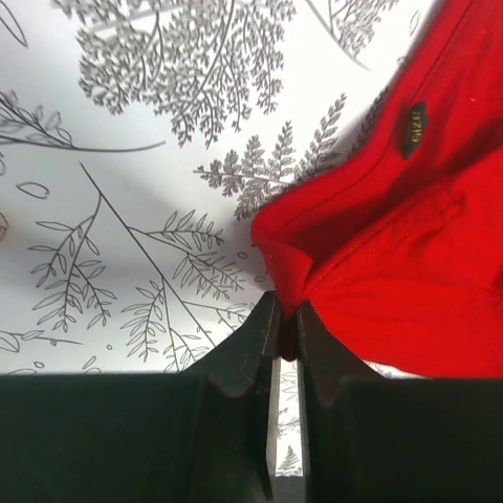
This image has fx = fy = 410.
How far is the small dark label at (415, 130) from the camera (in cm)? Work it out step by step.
Physical size ≈ 1.8 cm
Edges: (411, 153), (422, 102)
Size in pixels = √((422 − 411)² + (153 − 102)²) = 52 px
Depth = focal length × physical size / size in pixels = 410 × 1.8 / 52 = 14.2 cm
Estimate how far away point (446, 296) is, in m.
0.224
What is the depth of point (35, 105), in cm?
9.5
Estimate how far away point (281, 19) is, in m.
0.110
